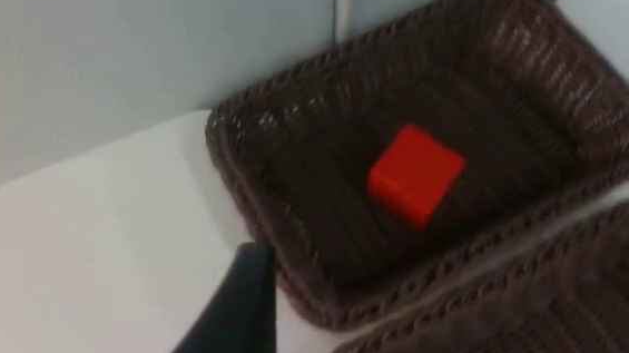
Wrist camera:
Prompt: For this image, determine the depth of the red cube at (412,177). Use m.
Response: Roughly 0.471 m

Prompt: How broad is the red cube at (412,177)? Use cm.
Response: Roughly 5.0 cm

